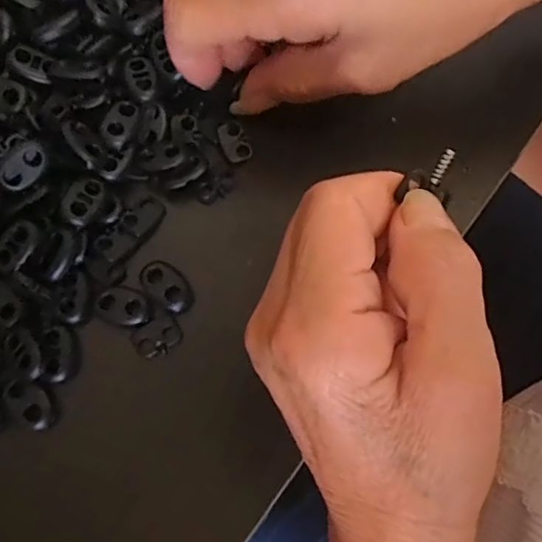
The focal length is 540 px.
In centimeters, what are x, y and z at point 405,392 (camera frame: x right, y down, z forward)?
(3.4, 3.1, 13.8)

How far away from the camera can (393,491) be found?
0.149m

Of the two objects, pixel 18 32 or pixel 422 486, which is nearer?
pixel 422 486

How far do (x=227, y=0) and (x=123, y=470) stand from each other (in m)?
0.582

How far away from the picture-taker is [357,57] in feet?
0.589

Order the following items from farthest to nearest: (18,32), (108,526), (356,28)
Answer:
1. (108,526)
2. (18,32)
3. (356,28)

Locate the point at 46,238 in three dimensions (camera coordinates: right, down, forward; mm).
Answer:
(-83, -12, 202)

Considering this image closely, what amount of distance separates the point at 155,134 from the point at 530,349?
31.7 centimetres

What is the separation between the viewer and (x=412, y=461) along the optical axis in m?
0.141

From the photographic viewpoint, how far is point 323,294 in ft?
0.461

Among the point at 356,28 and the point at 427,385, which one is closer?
the point at 427,385

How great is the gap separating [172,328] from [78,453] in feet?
1.574

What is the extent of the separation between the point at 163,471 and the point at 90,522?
101mm

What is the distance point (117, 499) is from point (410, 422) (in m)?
0.560

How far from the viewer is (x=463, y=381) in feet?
0.450

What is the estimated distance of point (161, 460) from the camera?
65.8 cm

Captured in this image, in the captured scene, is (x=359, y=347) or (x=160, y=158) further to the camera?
(x=160, y=158)

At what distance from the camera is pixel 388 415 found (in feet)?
0.459

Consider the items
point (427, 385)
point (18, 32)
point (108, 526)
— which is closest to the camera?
point (427, 385)

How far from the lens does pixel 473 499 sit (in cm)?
14.8

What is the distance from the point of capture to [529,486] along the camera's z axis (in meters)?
0.277

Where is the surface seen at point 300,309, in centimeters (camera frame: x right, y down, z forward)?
(0.8, 1.0, 14.2)

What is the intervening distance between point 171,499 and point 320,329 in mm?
580
